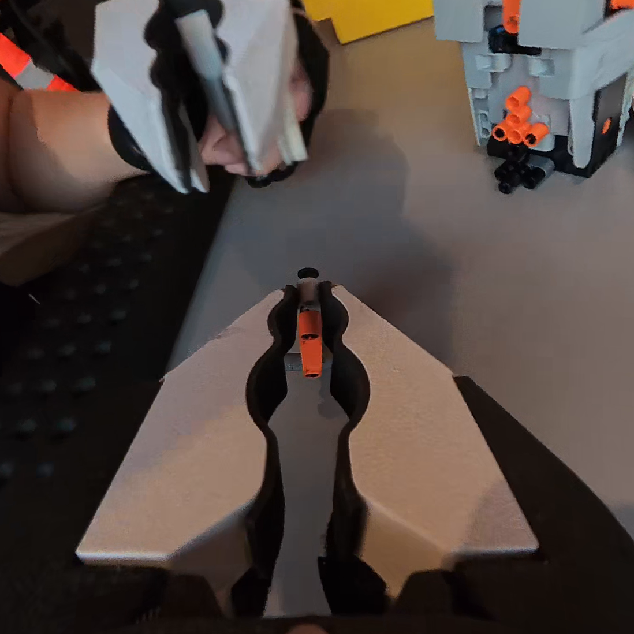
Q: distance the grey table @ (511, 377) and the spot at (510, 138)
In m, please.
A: around 0.117 meters
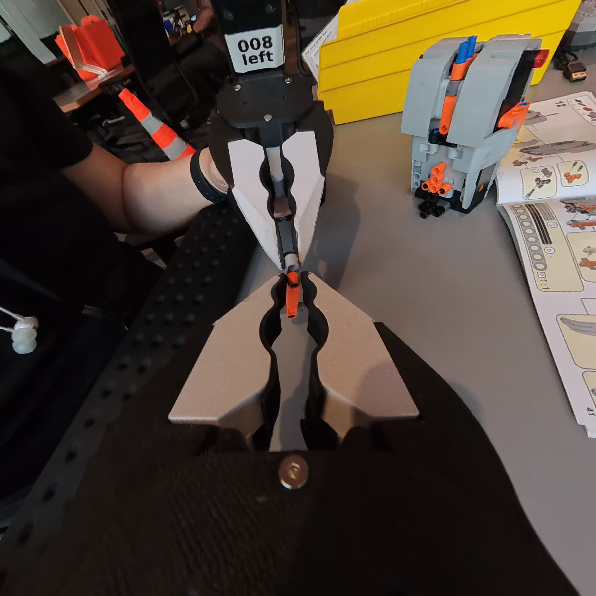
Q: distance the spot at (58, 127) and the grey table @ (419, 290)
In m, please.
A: around 0.422 meters
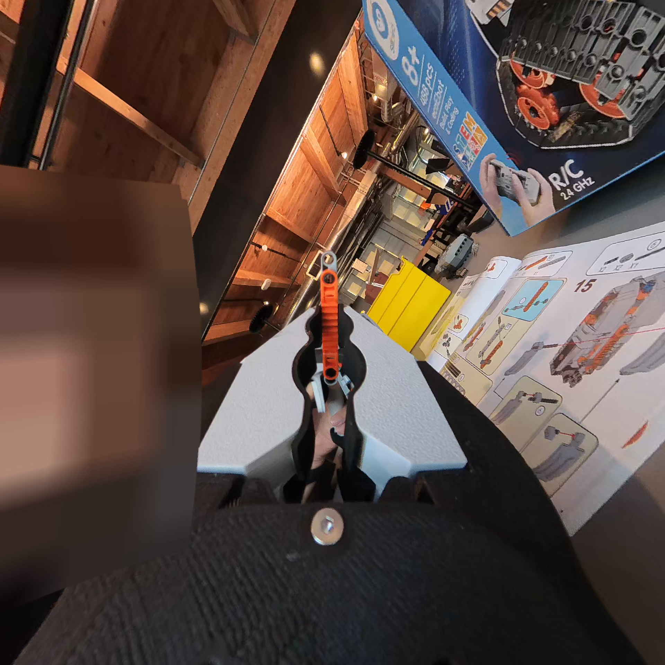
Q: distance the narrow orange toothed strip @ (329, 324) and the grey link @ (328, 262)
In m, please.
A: around 0.030 meters
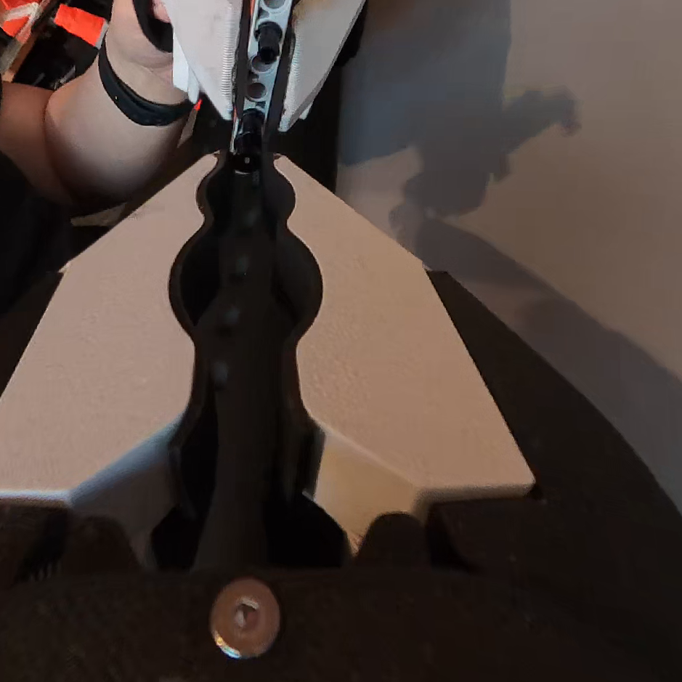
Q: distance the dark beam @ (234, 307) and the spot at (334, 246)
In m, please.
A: around 0.112 meters
